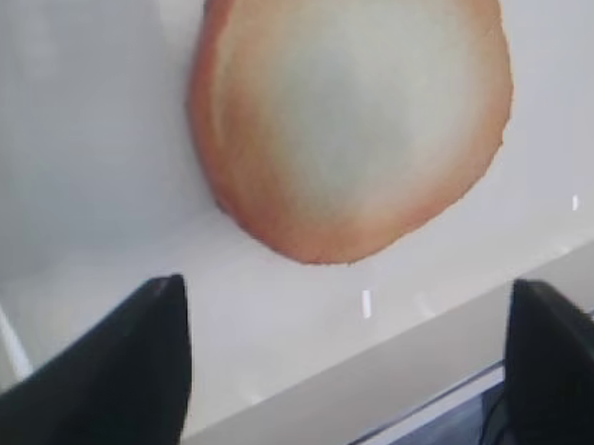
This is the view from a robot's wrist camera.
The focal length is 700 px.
lens-to-point at (266, 239) distance (millimeters): 182
the point at (224, 160) camera depth (millimeters): 169
distance camera to the point at (224, 63) (millimeters): 161
true distance the point at (224, 160) to the point at (224, 63) (millimeters): 23
the point at (566, 146) camera distance (millimeters): 247
measured distance the point at (266, 239) to the point at (566, 146) (millimeters): 128
